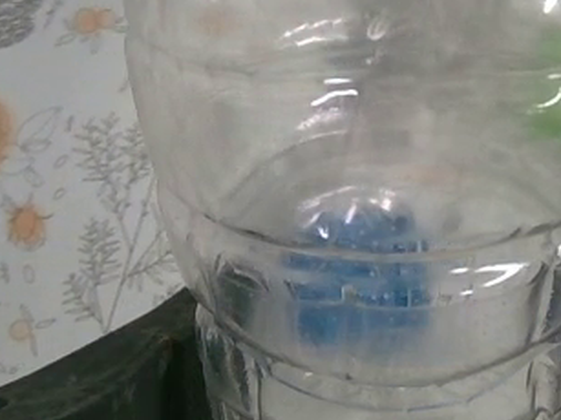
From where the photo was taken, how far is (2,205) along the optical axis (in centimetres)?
36.3

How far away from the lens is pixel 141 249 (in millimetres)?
355

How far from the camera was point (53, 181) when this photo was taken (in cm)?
36.2

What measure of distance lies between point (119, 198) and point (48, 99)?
61 mm

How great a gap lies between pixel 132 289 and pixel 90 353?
255mm

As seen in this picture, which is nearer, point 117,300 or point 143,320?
point 143,320

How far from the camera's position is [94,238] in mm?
357

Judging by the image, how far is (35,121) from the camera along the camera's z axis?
36.6 centimetres

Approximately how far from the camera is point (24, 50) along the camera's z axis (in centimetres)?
37.1

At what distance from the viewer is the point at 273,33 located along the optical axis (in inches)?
14.73

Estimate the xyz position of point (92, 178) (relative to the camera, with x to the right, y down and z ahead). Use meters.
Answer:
(-0.089, -0.016, 0.361)

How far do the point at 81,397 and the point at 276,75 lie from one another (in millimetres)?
294

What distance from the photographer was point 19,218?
1.186 feet

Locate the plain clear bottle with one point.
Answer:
[391, 110]

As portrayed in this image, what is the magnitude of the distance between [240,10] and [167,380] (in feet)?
1.014

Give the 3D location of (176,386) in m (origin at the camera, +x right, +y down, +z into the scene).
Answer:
(-0.014, 0.025, 0.105)

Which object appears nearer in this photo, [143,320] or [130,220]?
[143,320]
